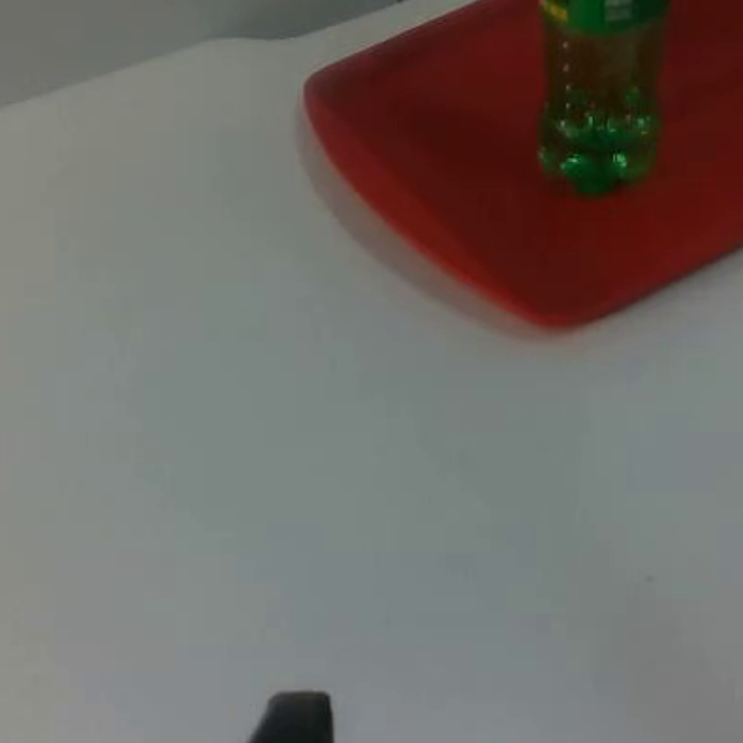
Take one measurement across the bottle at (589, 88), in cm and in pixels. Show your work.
True span ≈ 5.4 cm
Opposite edges: (546, 88), (657, 88)
Span in the image = 657 − 546 = 111 px
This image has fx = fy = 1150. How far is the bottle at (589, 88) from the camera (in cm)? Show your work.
Distance from the camera = focal length × true span / span in the image = 1150 × 5.4 / 111 = 55.9 cm
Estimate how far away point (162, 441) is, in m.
0.532
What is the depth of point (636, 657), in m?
0.436
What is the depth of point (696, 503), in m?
0.478
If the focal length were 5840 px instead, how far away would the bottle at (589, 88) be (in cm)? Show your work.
Distance from the camera = focal length × true span / span in the image = 5840 × 5.4 / 111 = 284.1 cm
